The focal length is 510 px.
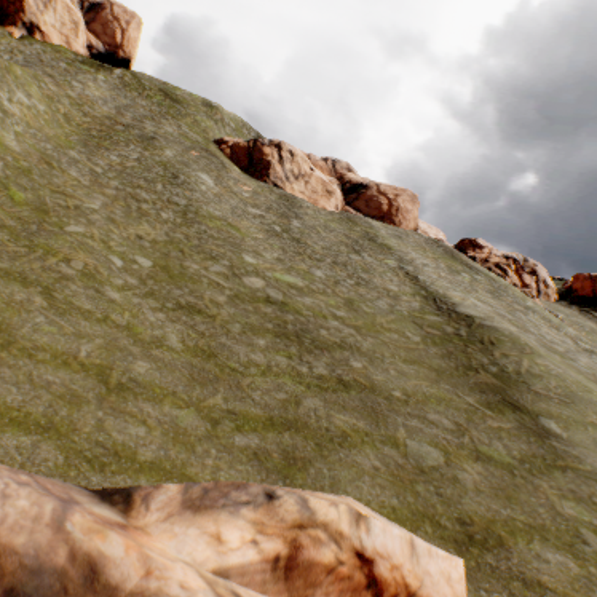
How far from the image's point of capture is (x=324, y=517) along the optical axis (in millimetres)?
8923

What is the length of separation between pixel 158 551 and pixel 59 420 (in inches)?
258

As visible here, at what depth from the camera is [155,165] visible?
38.2 metres

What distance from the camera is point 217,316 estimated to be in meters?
21.6

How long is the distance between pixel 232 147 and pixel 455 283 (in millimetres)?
31211

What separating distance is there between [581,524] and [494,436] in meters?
3.96

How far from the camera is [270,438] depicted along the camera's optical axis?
15155 mm

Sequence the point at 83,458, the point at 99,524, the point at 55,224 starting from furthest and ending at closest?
the point at 55,224
the point at 83,458
the point at 99,524

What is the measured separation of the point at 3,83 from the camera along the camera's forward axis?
1264 inches

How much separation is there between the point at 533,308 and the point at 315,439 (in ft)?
109

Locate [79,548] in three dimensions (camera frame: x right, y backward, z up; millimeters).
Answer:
(-2506, -6278, -2786)

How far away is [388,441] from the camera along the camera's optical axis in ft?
54.1

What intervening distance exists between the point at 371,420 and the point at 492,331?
13.4 meters

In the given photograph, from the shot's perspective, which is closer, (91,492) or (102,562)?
(102,562)

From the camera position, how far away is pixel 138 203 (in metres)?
30.4

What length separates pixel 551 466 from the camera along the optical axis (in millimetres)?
17123

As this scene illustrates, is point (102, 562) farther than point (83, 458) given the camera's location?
No

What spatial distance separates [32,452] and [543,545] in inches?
474

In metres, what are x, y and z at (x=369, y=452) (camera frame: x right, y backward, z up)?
(2.06, -15.68, -4.35)

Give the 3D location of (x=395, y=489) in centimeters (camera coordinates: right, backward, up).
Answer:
(254, -1435, -490)

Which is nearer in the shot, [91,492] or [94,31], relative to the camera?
[91,492]

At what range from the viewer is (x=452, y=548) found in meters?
12.9

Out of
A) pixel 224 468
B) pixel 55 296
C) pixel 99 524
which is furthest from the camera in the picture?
pixel 55 296
